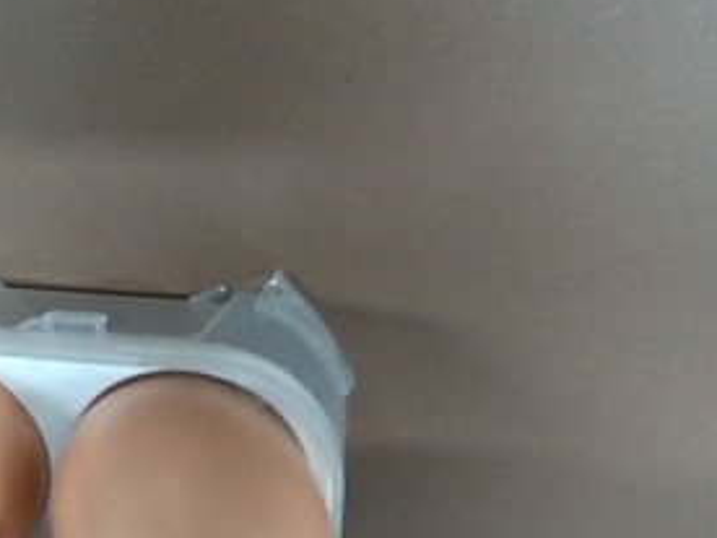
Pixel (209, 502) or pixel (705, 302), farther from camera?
pixel (705, 302)
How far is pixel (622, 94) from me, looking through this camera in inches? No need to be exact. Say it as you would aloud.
seven inches
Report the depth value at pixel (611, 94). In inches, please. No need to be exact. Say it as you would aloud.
seven inches
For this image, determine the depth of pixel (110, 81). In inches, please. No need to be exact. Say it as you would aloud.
seven inches
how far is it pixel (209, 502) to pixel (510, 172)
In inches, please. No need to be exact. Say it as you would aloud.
three inches
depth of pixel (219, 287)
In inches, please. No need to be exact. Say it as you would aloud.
eight inches
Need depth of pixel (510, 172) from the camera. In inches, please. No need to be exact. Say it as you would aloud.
seven inches
